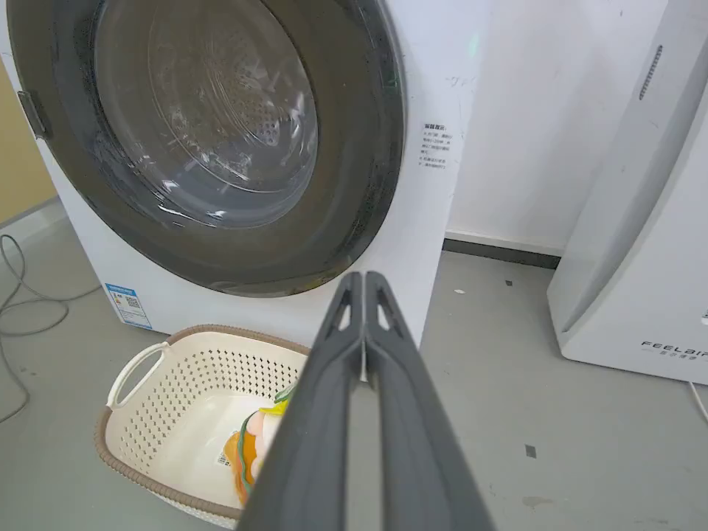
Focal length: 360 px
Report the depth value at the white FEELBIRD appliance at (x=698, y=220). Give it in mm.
494 mm
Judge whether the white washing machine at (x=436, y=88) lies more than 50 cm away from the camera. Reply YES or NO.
NO
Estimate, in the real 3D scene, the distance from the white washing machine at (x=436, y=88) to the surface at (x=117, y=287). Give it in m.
0.659 m
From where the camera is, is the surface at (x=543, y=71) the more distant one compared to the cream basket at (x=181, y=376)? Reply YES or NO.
YES
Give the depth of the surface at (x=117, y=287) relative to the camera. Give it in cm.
68.6 cm
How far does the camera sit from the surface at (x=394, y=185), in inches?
14.2 in
